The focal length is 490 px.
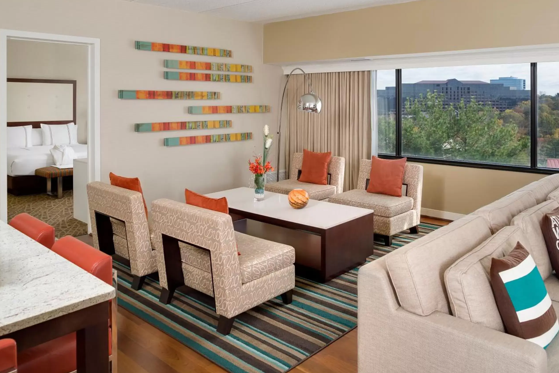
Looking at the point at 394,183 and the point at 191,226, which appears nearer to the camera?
the point at 191,226

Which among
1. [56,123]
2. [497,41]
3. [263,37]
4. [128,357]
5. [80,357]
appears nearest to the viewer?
[80,357]

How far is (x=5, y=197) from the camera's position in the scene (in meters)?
4.46

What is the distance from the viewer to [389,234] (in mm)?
4802

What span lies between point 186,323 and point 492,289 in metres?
1.95

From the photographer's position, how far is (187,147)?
19.1 feet

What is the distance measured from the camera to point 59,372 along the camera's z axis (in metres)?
1.83

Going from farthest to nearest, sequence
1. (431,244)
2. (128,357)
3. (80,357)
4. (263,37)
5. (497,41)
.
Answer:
(263,37), (497,41), (128,357), (431,244), (80,357)

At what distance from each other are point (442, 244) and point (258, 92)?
472 cm

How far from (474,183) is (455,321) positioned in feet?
12.9

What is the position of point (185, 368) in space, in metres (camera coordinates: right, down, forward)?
(-0.51, 0.98, 2.69)

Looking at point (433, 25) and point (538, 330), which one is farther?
point (433, 25)

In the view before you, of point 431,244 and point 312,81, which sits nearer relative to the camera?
point 431,244

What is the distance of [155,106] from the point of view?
17.9ft

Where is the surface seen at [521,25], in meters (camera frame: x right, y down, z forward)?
(2.18, -1.45, 4.41)

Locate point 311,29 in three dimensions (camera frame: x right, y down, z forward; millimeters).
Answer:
(389, -1902, 5985)

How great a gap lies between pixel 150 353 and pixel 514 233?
2.08 metres

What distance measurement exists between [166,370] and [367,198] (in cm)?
298

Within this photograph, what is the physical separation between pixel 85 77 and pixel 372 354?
25.2 feet

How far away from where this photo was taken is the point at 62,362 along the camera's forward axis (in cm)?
184

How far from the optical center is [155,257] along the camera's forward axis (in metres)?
3.78

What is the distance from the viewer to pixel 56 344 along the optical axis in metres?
1.86

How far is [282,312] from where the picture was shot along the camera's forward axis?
3.37 metres
